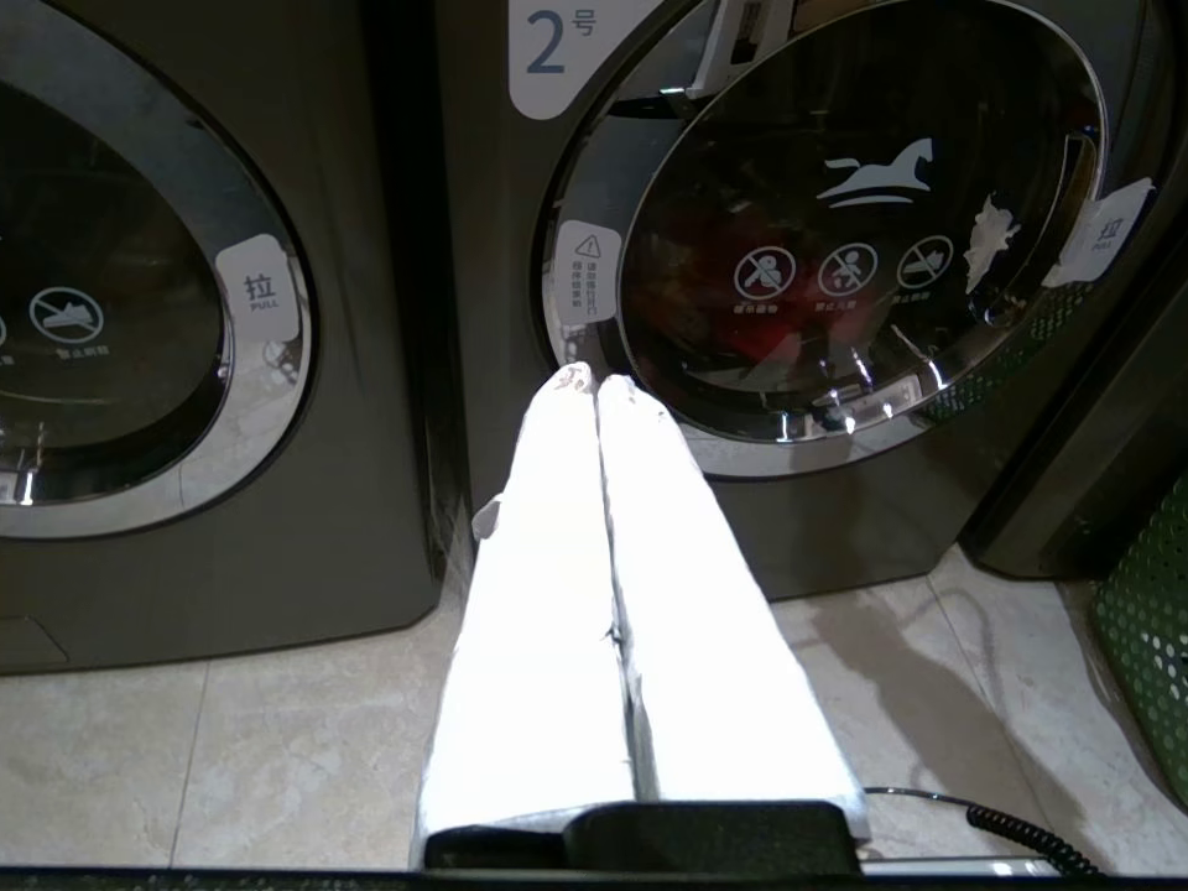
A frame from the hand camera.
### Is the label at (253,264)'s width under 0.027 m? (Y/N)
N

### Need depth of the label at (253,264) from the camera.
about 0.647 m

